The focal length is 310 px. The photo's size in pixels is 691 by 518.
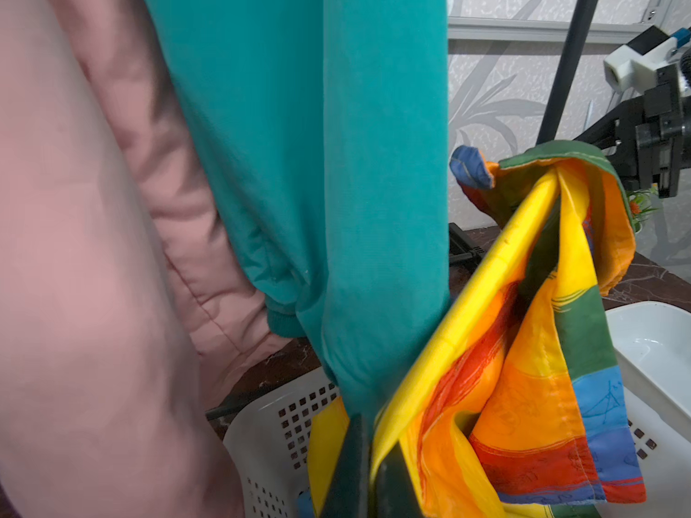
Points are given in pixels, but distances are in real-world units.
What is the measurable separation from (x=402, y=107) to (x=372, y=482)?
0.085 meters

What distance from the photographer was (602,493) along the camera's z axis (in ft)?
0.547

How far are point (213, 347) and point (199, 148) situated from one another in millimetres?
127

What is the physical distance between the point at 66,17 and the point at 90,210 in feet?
0.201

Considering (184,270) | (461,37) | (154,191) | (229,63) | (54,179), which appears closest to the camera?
(54,179)

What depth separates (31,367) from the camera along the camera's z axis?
105 millimetres

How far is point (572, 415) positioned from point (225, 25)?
220 mm

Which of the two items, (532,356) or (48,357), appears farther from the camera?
(532,356)

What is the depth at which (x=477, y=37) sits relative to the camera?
524 millimetres

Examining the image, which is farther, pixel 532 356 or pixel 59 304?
pixel 532 356

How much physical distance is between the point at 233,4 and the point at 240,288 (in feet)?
0.485

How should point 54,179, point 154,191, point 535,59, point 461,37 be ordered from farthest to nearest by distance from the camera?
point 535,59 → point 461,37 → point 154,191 → point 54,179

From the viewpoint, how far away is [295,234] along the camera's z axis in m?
0.156

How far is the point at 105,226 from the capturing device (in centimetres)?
11.4

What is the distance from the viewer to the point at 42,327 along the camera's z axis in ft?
0.340

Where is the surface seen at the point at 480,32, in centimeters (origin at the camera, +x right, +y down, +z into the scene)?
(23.9, -37.3, 52.3)

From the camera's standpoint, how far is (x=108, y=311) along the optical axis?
0.115 metres

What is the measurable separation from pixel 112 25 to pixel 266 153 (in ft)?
0.211

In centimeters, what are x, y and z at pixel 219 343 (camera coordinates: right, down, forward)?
(-8.4, 5.4, 22.2)

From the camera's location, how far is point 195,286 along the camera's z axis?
0.645 ft

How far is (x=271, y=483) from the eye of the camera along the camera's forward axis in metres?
0.291

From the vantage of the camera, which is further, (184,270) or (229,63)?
(184,270)

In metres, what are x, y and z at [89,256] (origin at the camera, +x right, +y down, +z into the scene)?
(-0.082, -0.001, 0.110)
